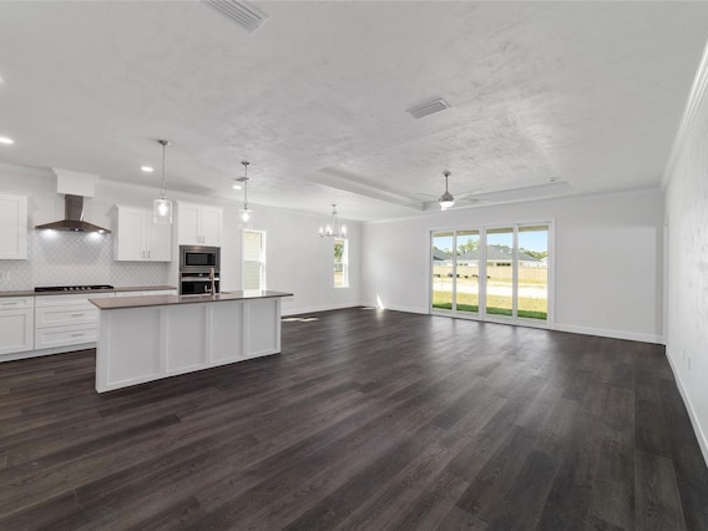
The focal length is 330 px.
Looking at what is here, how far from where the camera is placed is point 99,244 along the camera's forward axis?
220 inches

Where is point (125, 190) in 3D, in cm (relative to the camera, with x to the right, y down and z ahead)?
(-415, -136, 583)

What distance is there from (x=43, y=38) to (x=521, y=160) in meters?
5.09

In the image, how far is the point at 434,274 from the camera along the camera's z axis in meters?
9.38

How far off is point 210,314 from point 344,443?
2.61 metres

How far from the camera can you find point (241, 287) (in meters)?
7.60

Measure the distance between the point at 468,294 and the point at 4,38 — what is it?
8700 millimetres

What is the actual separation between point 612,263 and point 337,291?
21.9 ft

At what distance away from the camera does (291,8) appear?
1.89m

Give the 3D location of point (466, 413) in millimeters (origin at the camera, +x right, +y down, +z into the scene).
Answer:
(1061, 1401, 3157)

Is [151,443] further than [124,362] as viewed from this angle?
No

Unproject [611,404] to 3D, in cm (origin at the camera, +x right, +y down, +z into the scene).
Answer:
(259, 140, 341)

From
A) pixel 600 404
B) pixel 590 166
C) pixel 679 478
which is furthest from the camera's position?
pixel 590 166

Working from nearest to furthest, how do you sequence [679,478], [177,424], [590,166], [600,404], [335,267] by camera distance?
[679,478] < [177,424] < [600,404] < [590,166] < [335,267]

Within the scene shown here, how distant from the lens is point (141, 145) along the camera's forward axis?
13.0 ft

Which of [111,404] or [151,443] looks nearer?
[151,443]

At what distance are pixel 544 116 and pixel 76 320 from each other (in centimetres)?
672

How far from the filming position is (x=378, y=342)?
589 cm

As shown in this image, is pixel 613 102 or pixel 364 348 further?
pixel 364 348

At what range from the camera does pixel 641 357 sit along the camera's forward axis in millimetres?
5144

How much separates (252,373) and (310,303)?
5.17 m

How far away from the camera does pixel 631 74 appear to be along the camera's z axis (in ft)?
8.41

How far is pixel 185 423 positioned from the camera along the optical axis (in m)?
2.83
